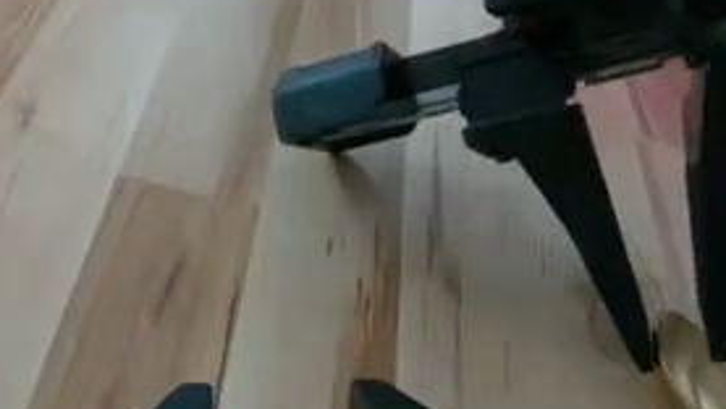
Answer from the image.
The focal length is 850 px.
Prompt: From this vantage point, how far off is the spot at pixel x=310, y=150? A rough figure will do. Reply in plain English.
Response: Looks like 0.28 metres.

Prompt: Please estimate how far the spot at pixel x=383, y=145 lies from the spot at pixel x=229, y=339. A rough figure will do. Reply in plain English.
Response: Just about 0.10 metres.

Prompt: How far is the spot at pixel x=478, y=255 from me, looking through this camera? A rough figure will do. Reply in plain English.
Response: I'd estimate 0.27 metres.

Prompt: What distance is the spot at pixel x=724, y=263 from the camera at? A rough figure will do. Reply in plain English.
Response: 0.24 metres from the camera.

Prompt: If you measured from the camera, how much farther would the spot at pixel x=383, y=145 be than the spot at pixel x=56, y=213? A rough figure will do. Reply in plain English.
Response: 0.07 metres more distance.

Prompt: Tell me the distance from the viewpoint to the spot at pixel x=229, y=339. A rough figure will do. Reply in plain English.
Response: 0.22 metres from the camera.

